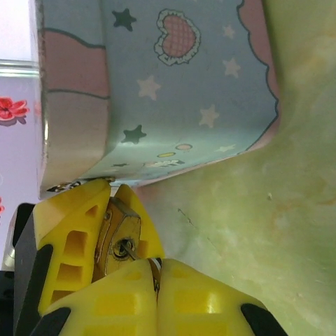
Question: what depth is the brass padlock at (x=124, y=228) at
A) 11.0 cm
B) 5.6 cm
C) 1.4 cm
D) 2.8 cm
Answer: A)

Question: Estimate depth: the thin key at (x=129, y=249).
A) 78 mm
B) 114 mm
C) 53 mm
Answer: B)

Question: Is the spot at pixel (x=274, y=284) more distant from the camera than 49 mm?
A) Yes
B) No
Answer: A)

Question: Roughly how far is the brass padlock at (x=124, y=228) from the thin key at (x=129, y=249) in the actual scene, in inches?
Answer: 0.4 in

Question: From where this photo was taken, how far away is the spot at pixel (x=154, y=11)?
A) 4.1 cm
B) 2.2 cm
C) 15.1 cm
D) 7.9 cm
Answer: D)

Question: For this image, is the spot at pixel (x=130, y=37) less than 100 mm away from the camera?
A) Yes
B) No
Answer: A)

